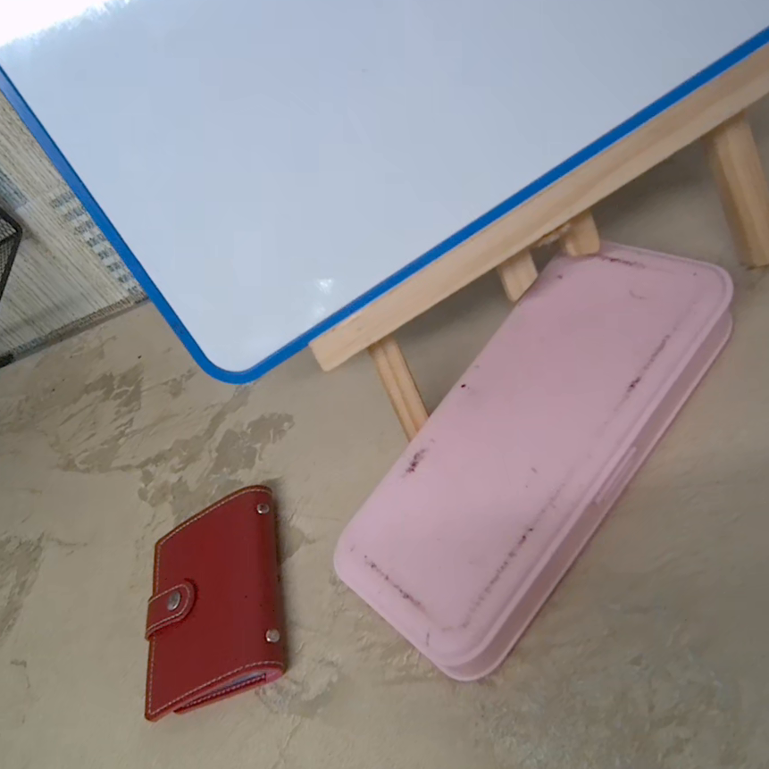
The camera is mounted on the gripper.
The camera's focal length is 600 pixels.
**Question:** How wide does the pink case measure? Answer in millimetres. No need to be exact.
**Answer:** approximately 88 mm

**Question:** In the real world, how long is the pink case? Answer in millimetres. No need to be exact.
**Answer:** approximately 198 mm

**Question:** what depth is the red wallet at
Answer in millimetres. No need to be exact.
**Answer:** approximately 310 mm

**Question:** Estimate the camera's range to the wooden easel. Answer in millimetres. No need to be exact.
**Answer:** approximately 233 mm

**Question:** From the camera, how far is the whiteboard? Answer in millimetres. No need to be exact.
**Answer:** approximately 240 mm

